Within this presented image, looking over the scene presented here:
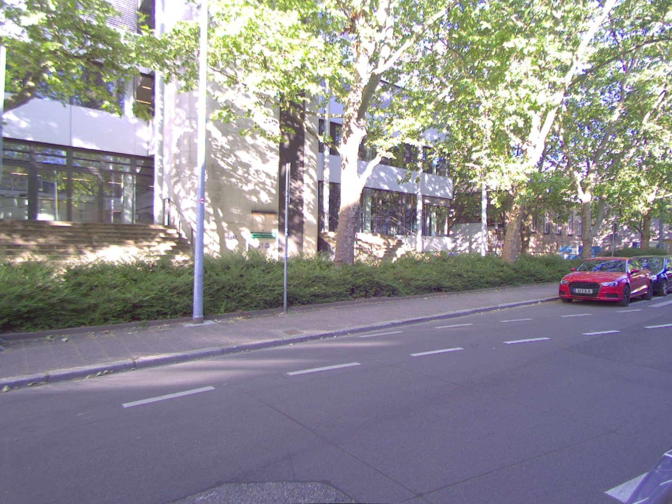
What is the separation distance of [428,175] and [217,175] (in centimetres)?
1996

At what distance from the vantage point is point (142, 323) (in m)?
7.56

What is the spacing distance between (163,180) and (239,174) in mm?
3229

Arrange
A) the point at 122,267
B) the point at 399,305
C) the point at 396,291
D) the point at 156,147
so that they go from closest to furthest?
the point at 122,267
the point at 399,305
the point at 396,291
the point at 156,147

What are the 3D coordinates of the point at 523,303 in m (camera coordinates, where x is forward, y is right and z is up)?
(12.31, 5.59, -1.46)

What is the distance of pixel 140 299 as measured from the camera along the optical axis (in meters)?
7.77

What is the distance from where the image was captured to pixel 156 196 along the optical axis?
16269 mm

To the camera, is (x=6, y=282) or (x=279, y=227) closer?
(x=6, y=282)

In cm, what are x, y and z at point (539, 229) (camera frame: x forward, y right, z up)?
(4977, 2454, 254)

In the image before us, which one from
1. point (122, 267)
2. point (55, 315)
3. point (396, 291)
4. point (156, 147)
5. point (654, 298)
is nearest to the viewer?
point (55, 315)

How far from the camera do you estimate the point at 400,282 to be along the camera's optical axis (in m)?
12.4

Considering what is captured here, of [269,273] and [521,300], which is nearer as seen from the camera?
[269,273]

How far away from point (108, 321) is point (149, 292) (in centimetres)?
87

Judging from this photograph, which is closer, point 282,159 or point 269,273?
point 269,273

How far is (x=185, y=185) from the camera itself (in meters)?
16.6

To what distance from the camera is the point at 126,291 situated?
7833mm

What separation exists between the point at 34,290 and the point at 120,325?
1400 mm

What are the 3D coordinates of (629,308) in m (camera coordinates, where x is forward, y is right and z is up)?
(11.01, 7.84, -1.45)

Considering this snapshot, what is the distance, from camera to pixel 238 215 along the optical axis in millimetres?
17390

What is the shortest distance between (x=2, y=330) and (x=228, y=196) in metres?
11.1

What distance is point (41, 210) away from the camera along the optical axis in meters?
20.0

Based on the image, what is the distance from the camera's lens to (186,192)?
54.4 feet

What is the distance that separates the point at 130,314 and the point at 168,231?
8.90m
